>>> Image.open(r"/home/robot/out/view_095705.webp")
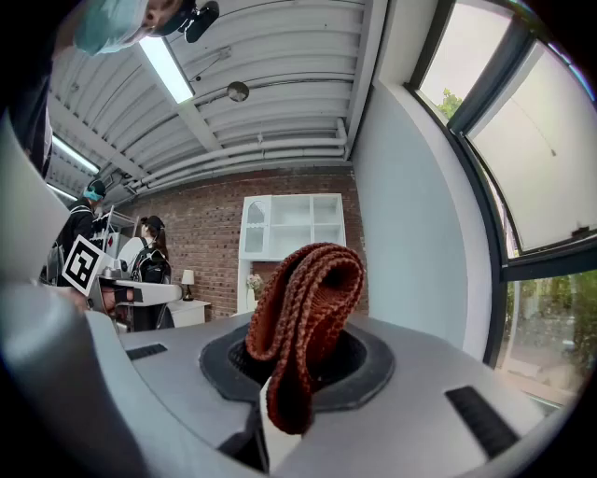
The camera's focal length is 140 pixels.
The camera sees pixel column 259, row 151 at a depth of 1.6 metres.
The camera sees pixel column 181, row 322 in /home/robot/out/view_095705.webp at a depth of 1.0 metres.
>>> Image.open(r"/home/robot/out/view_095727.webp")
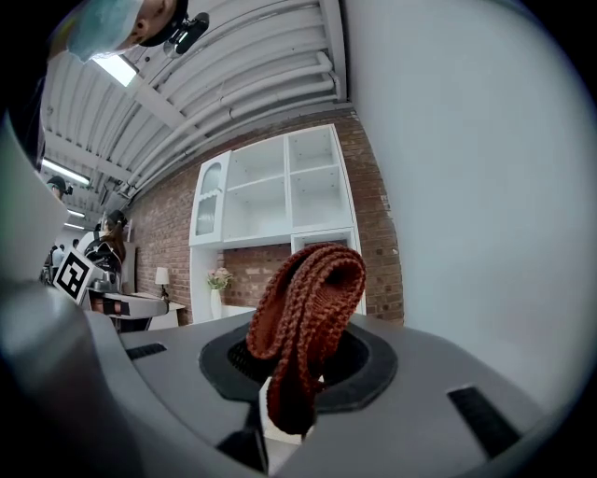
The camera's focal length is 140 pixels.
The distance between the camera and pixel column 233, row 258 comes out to 1.1 metres.
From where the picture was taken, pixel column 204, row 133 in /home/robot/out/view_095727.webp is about 1.2 metres away.
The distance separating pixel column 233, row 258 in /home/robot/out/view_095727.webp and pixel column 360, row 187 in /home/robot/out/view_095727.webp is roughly 1.1 metres.
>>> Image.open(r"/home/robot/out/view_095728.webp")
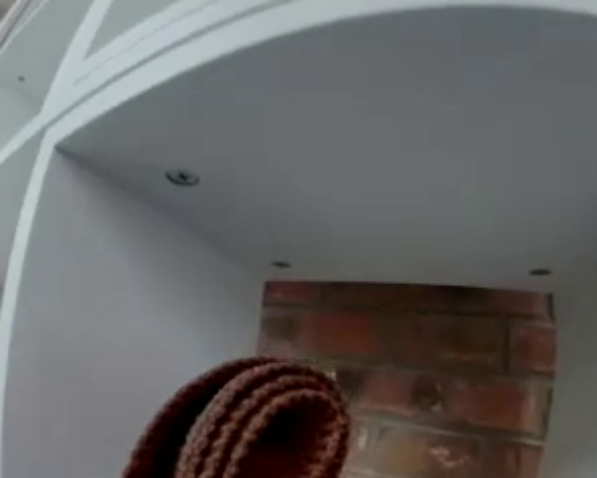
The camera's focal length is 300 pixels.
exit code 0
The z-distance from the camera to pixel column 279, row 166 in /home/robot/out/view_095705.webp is 1.9 metres.
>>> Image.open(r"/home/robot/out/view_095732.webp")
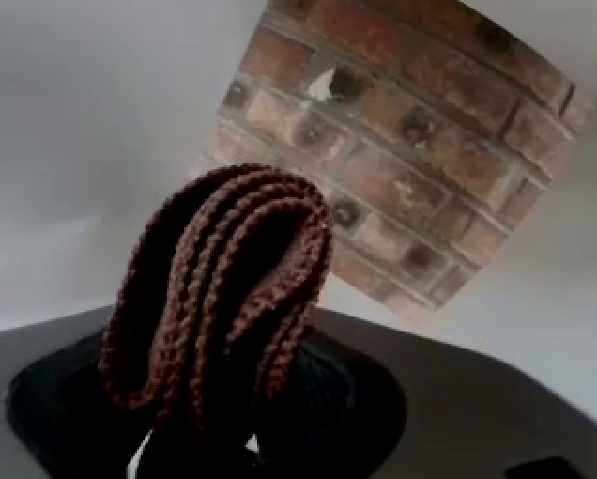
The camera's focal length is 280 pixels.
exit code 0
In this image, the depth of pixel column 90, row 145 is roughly 0.1 metres.
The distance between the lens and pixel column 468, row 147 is 0.3 metres.
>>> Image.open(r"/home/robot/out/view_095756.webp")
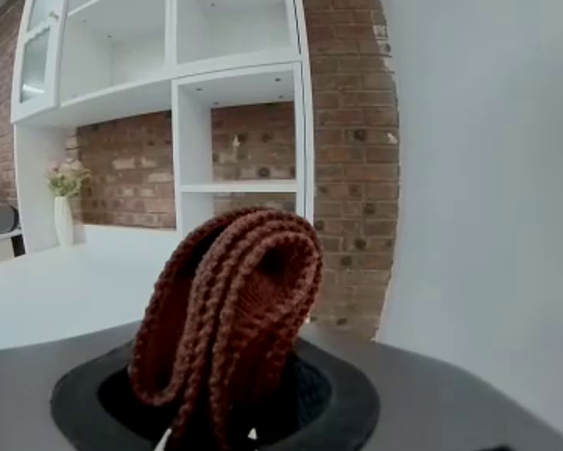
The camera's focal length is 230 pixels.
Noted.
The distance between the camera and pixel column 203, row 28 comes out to 0.5 metres.
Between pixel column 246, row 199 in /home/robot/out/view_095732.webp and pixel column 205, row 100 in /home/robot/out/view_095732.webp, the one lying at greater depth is pixel column 205, row 100 in /home/robot/out/view_095732.webp.
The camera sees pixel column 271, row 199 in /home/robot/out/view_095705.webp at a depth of 1.4 metres.
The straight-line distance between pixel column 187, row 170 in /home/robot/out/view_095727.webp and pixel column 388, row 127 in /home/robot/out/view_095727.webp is 2.3 metres.
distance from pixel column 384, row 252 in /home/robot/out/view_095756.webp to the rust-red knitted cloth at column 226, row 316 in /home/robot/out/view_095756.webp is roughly 0.9 metres
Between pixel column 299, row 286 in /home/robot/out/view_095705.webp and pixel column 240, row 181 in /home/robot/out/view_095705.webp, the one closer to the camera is pixel column 299, row 286 in /home/robot/out/view_095705.webp.
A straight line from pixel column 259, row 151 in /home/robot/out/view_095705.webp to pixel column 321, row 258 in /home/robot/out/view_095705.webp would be 2.0 metres long.
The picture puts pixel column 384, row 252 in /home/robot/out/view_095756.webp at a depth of 0.8 metres.
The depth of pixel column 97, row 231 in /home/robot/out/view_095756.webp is 0.8 metres.
